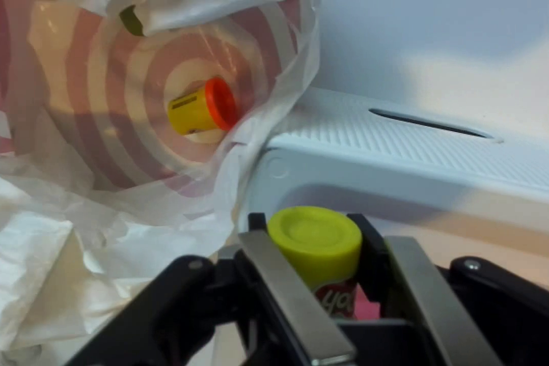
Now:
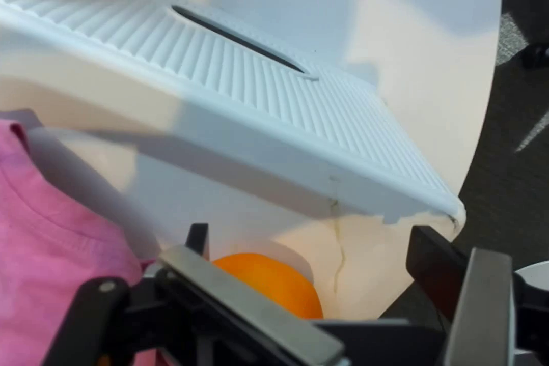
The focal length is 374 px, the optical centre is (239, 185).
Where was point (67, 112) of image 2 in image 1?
[346, 201]
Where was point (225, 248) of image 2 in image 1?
hidden
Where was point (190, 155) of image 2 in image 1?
[439, 220]
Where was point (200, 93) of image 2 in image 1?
[447, 174]
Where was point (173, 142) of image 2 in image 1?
[426, 212]
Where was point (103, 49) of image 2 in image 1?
[373, 156]
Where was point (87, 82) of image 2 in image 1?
[364, 179]
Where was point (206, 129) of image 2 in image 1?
[453, 199]
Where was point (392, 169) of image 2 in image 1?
out of view
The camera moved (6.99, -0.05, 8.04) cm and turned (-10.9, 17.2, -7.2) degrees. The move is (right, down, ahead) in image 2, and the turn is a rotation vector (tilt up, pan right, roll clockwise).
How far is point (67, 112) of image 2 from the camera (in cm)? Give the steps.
Same point in image 1: (346, 201)
Lens distortion: small
Corrected for the turn = (346, 201) rotated by (10.9, -17.2, 7.2) degrees = (233, 136)
Parallax in x = 233 - 67 = 166 px
Pixels from centre = 233 - 239 = -6 px
Depth = (focal length * move right - pixels from centre * move ahead) / parallax = (374 * 6.99 - (-6) * 8.04) / 166 = (2614.26 - (-48.24)) / 166 = 2662.5 / 166 = 16.0 cm
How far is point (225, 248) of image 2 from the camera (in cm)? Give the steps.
Same point in image 1: hidden, so can't triangulate
Depth by eye ≈ 20.7 cm
